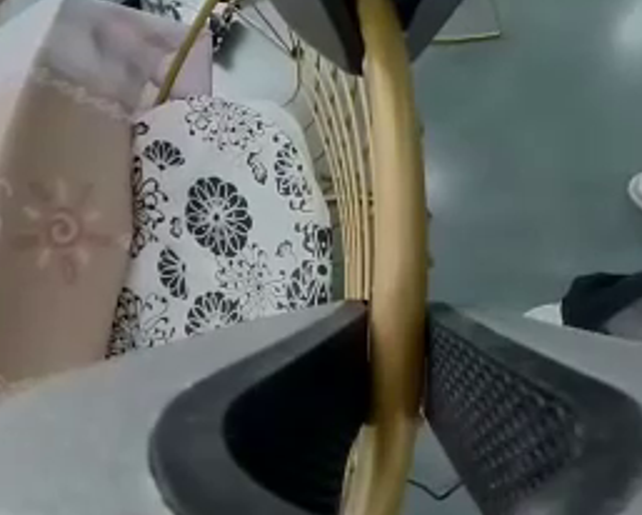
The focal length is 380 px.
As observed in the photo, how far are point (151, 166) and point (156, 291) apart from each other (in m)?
0.153

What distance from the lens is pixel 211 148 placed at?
1.441ft

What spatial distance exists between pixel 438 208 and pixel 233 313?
0.557 metres

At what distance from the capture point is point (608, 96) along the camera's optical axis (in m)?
0.685

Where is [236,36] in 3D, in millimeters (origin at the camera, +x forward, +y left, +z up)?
(1168, 328, 743)

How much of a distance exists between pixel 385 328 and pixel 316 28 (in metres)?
0.103

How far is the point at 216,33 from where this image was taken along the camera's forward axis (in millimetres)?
1134

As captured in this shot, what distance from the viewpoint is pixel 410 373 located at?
0.110m

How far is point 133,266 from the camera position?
48.5 cm

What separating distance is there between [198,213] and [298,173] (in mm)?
133

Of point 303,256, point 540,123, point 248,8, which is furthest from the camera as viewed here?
point 248,8

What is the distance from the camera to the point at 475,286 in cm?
77.4

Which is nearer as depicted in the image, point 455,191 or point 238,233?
point 238,233

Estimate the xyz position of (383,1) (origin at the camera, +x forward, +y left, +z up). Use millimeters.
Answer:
(107, -19, 86)

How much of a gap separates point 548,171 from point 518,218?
0.133m

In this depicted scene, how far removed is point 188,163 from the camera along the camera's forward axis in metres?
0.450

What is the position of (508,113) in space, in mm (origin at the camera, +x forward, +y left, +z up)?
(780, -447, 324)

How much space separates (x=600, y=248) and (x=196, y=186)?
76.6 centimetres

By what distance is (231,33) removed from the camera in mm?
1179

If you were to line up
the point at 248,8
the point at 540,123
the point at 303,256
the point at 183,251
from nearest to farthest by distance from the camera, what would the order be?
the point at 303,256
the point at 183,251
the point at 540,123
the point at 248,8

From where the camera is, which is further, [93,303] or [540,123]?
[540,123]

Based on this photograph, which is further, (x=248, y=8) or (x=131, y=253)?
(x=248, y=8)

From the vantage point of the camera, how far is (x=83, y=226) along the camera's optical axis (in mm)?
434
